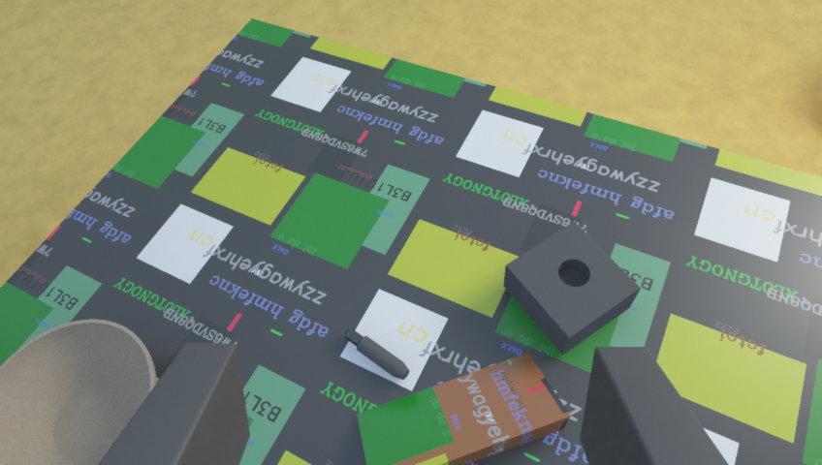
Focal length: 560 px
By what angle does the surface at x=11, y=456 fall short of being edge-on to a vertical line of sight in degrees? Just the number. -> 44
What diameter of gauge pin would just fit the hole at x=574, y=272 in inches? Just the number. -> 0.8
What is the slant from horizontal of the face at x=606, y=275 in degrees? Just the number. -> 0
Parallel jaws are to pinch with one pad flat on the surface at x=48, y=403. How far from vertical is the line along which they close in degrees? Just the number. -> 36
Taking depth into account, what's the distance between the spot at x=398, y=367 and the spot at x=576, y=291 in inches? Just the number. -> 5.2
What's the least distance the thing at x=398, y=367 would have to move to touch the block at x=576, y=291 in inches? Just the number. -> 3.7
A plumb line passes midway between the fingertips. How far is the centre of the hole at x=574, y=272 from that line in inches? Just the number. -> 6.9
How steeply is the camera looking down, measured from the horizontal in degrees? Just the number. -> 58
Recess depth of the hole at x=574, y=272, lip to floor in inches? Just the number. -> 0.5
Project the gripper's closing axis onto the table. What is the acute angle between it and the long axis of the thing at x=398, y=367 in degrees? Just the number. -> 37
